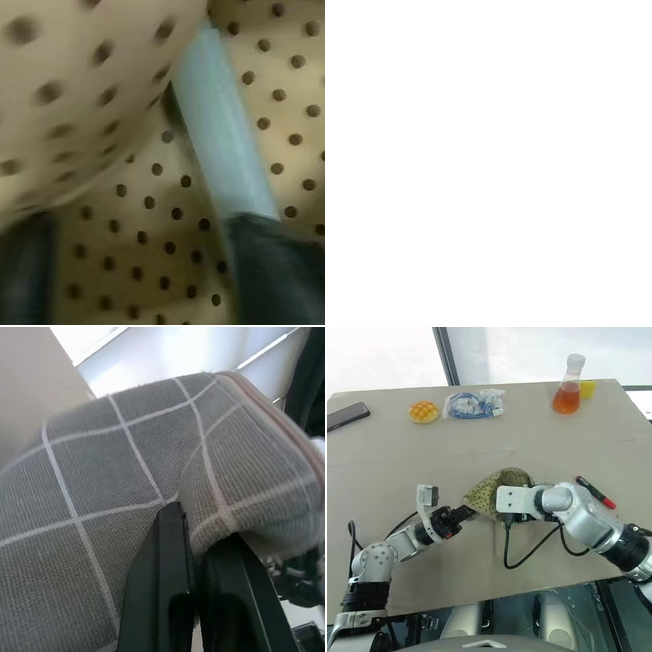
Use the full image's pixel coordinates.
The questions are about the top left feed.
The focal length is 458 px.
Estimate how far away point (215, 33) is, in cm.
10.8
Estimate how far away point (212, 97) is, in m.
0.107
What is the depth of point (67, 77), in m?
0.071
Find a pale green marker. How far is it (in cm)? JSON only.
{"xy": [220, 146], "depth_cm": 10.8}
